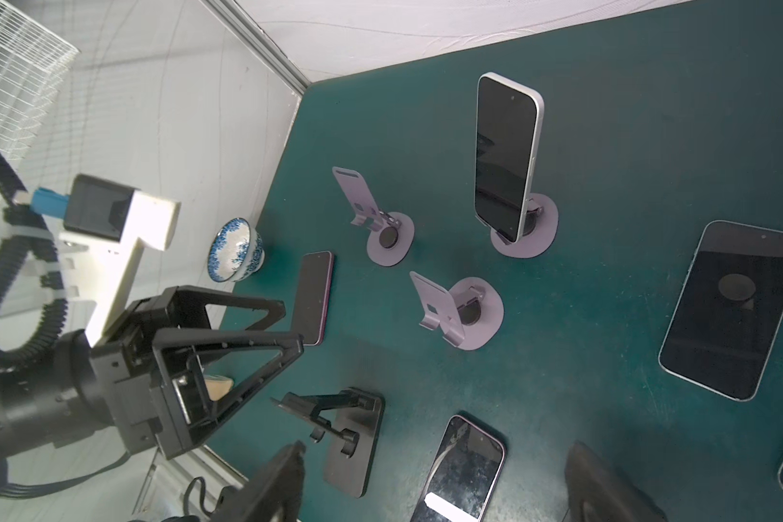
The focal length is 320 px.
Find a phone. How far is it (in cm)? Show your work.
Position in the image: (742, 273)
Opposite edges: (702, 386), (759, 227)
Size in the image = √((759 - 702)² + (386 - 227)²) = 169 px
Actual size ≈ 15.0 cm
Depth = focal length × actual size / size in the image = 320 × 15.0 / 169 = 28.4 cm
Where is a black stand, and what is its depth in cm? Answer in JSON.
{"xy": [358, 405], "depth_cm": 41.9}
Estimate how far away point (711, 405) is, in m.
0.29
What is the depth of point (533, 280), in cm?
39.0
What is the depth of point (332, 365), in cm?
49.2
